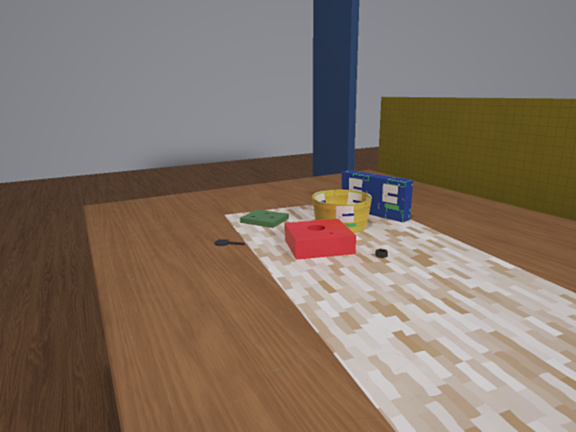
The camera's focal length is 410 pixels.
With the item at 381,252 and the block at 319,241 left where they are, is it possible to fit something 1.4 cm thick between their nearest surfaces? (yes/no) yes
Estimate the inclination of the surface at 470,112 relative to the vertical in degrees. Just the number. 0
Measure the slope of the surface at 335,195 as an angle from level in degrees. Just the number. 83
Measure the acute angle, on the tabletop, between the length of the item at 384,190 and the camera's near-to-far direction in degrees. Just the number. 43
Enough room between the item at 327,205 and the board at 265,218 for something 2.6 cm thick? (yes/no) yes
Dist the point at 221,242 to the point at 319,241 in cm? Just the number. 16.5
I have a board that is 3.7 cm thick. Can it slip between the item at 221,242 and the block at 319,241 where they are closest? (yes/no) yes
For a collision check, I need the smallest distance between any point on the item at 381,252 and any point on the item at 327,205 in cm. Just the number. 9.3
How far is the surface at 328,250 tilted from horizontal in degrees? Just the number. 90
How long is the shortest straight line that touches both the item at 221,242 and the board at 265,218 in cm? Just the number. 8.7
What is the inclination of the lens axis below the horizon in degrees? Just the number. 17
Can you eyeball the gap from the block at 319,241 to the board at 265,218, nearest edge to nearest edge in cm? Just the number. 6.5
